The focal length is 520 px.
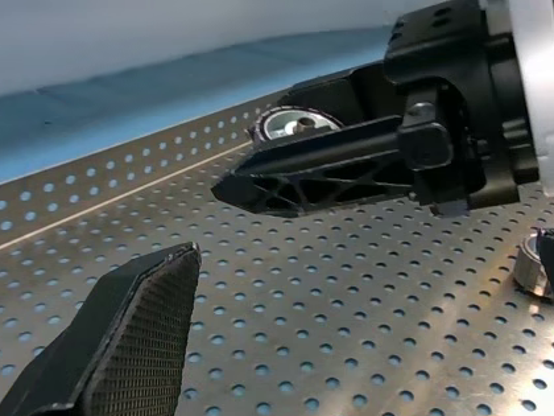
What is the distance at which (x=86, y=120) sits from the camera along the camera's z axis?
0.52 meters

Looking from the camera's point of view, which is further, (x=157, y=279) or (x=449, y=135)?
(x=449, y=135)

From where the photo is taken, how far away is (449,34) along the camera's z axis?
0.12 meters

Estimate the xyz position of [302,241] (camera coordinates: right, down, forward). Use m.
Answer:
(0.017, 0.021, 0.338)

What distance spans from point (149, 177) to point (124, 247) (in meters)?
0.09

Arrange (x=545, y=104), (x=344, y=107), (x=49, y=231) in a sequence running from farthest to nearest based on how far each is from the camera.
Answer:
(x=49, y=231) → (x=344, y=107) → (x=545, y=104)

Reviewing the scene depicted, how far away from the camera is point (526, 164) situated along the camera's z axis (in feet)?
0.41

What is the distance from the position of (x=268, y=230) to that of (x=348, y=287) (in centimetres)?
7.7

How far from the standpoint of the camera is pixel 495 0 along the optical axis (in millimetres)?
123

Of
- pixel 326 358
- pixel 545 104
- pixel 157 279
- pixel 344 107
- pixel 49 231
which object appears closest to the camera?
pixel 157 279

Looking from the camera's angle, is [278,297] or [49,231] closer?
[278,297]

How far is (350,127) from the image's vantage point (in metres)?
0.14

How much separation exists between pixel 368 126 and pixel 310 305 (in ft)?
0.54

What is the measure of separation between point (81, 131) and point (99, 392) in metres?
0.47

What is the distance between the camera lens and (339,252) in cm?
32.6

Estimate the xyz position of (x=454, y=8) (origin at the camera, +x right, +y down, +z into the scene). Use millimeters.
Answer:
(47, -53, 133)

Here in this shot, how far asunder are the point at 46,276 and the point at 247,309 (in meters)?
0.12

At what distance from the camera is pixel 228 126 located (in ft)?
1.50

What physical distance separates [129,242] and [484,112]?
0.27 meters

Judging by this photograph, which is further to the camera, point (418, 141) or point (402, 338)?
point (402, 338)

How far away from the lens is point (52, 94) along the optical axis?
57.3 cm

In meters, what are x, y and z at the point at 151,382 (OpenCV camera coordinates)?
(-0.019, 0.026, 0.081)

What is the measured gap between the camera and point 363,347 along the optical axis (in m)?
0.26
